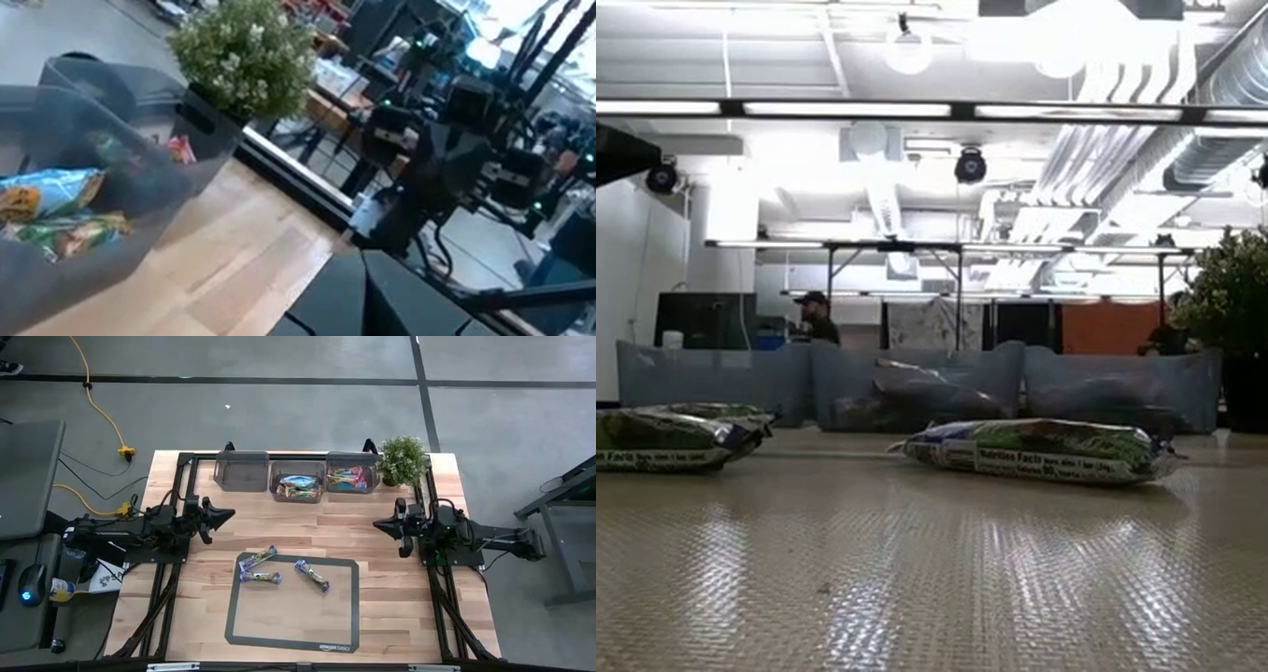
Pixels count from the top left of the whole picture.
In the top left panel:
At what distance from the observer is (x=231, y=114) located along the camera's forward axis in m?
0.665

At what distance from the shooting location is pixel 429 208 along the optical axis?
0.750 meters

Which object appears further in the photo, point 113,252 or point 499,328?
point 499,328

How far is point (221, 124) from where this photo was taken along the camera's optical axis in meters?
0.656

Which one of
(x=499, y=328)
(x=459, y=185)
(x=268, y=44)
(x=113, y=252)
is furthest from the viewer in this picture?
(x=499, y=328)

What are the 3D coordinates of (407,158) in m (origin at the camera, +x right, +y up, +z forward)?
(0.125, 0.011, 0.614)

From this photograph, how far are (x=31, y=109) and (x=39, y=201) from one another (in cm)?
13.3

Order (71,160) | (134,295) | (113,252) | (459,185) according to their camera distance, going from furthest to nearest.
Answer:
1. (459,185)
2. (71,160)
3. (134,295)
4. (113,252)

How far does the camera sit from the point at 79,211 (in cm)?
43.0

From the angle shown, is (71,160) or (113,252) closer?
(113,252)

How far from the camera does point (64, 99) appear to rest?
45.2 cm

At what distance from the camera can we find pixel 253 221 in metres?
0.662

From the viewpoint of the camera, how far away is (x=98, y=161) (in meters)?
0.455

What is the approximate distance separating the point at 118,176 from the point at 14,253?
0.191m

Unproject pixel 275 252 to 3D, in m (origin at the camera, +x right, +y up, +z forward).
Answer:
(-0.026, -0.096, 0.621)

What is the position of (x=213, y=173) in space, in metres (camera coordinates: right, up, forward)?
(-0.095, -0.006, 0.620)

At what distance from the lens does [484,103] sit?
1.946 feet

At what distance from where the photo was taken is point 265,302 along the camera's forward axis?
20.04 inches

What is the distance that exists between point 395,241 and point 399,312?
70.3cm

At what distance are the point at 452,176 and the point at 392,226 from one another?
21.9 centimetres

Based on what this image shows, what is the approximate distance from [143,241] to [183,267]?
3.80 inches

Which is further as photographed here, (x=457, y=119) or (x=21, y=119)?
(x=457, y=119)

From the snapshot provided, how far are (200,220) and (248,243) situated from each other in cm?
5.9
